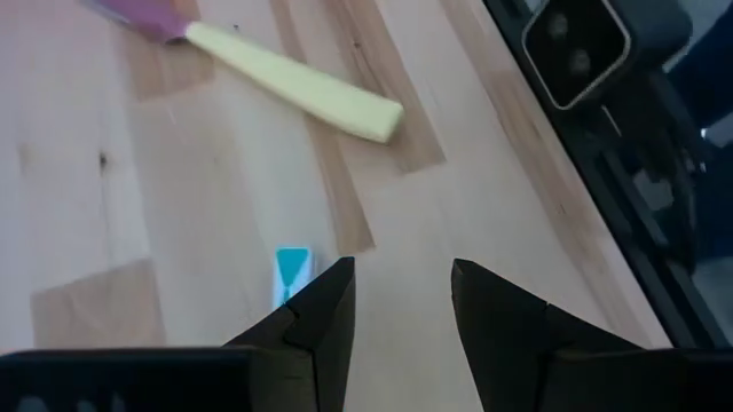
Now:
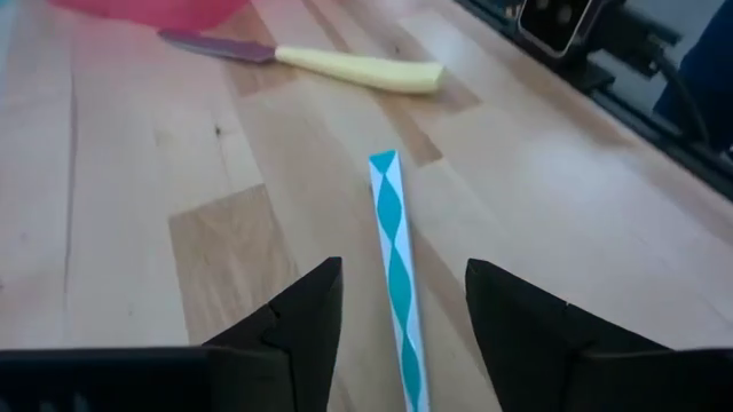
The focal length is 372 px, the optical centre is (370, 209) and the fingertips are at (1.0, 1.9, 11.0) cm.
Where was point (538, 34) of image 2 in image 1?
[542, 73]
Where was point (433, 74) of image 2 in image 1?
[388, 121]
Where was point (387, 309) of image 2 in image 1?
out of view
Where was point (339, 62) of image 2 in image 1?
[274, 71]
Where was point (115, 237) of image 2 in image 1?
out of view
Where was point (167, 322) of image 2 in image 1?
out of view
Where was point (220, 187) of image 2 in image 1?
[98, 256]
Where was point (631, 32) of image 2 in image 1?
[651, 119]
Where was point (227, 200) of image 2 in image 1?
[105, 277]
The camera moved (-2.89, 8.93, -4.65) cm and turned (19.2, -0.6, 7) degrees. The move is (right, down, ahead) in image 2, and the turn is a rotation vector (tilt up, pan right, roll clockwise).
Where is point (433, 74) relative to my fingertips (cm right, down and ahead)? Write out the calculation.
In image 1: (388, 121)
Lens distortion: small
With the camera's turn undone = (388, 121) rotated by (-19.2, 0.6, -7) degrees = (388, 245)
Disparity in y = 245 - 74 = 171 px
Pixels from centre = 245 - 209 = 36 px
Depth = (focal length · move down - pixels from centre · move ahead) / disparity = (372 · 8.93 - 36 · (-4.65)) / 171 = (3321.96 - (-167.4)) / 171 = 3489.36 / 171 = 20.4 cm
Right of the camera = (x - centre x) · depth / focal length = (433 - 370) · 20.4 / 372 = 3.5 cm
Down from the camera = (y - centre y) · depth / focal length = (74 - 209) · 20.4 / 372 = -7.4 cm
From the fingertips = (right, down, depth) - fingertips = (3.5, -7.4, 20.4) - (1.0, 1.9, 11.0) = (2.5, -9.3, 9.4) cm
If I closed now, would that point be between the fingertips? no
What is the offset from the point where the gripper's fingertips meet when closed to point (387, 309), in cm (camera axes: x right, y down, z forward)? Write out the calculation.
In image 1: out of view, so can't triangulate
Estimated depth ≈ 13.9 cm
Right of the camera = (x - centre x) · depth / focal length = (387 - 370) · 13.9 / 372 = 0.6 cm
Down from the camera = (y - centre y) · depth / focal length = (309 - 209) · 13.9 / 372 = 3.7 cm
From the fingertips = (right, down, depth) - fingertips = (0.6, 3.7, 13.9) - (1.0, 1.9, 11.0) = (-0.4, 1.8, 2.9) cm
If I closed now, would that point be between the fingertips? no
